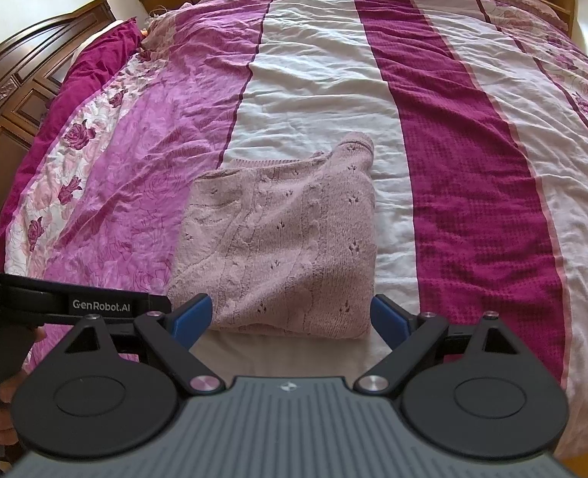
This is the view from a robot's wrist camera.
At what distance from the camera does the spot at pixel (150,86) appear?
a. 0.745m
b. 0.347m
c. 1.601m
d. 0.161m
a.
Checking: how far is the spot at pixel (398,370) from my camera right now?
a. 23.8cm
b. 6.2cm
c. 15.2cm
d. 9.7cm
b.
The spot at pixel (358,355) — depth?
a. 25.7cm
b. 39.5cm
a.
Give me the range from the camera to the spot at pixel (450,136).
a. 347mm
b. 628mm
a.
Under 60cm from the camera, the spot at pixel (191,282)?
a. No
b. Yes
b.
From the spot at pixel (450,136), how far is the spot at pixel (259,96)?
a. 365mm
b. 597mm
a.
